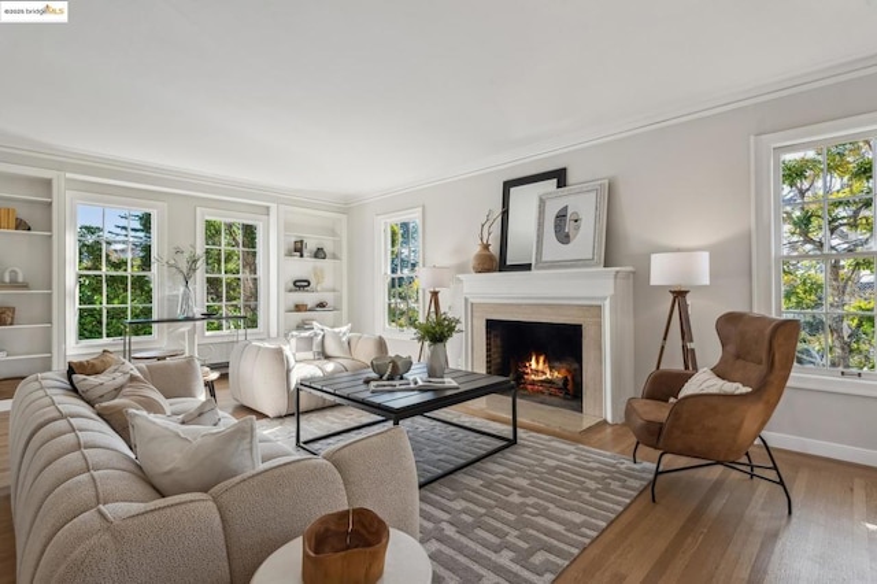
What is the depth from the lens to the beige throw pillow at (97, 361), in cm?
246.3
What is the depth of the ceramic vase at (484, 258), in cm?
468.0
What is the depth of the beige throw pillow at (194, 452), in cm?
120.7
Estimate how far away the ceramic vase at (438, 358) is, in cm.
318.8
